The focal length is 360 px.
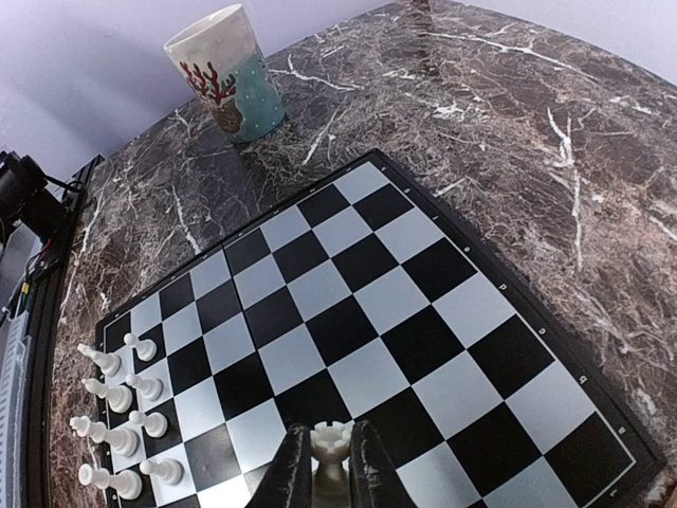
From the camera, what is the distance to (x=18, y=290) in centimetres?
41.1

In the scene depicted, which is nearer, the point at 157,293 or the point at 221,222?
the point at 157,293

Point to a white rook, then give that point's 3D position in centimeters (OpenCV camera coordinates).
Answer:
[330, 450], at (0.0, 4.7, 7.9)

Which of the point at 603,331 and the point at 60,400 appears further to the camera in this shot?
the point at 60,400

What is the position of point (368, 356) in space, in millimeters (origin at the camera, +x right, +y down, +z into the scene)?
(20, 51, 177)

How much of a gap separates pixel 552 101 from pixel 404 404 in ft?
0.962

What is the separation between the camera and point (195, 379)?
7.95 inches

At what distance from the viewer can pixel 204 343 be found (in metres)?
0.216

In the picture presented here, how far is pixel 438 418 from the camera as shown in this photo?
0.147m

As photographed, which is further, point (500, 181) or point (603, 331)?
point (500, 181)

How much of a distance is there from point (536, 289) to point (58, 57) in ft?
2.472

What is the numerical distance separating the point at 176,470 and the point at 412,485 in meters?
0.126

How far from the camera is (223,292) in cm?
23.8

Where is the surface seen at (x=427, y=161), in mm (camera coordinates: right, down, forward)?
(78, -73, 272)

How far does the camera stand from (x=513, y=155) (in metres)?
0.246

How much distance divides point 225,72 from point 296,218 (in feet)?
0.594

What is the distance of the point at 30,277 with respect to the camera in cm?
40.6

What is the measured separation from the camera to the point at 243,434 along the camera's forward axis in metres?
0.171
